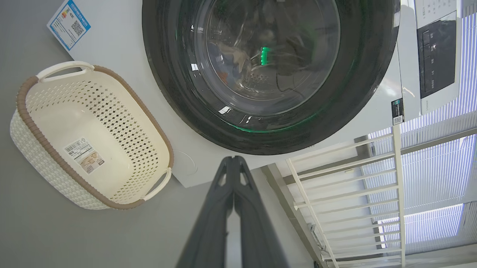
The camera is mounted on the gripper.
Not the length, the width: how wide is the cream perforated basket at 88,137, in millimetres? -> 276mm
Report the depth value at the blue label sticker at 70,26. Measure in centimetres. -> 39.3cm
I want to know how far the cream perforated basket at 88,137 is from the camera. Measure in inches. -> 16.9in
